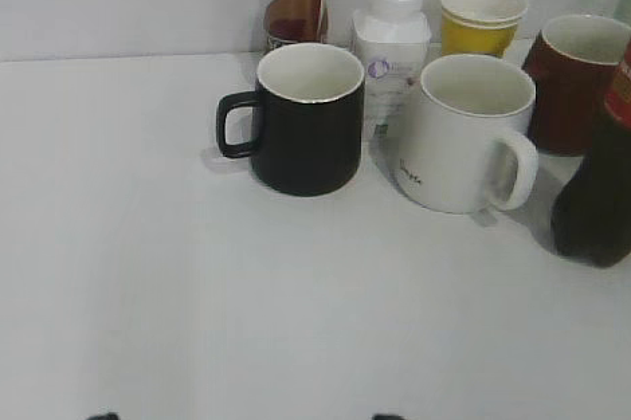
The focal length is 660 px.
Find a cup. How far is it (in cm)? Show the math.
Location: (309, 153)
Opposite edges: (285, 192), (293, 44)
Size in pixels = sqrt((293 - 285)**2 + (192 - 44)**2) = 148 px
Physical size ~ 11.1 cm
Depth = focal length * physical size / size in pixels = 660 * 11.1 / 148 = 49.5 cm
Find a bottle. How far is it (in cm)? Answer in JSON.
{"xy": [390, 30], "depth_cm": 51.0}
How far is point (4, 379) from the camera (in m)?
0.408
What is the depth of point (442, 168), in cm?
48.0
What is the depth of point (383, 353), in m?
0.414
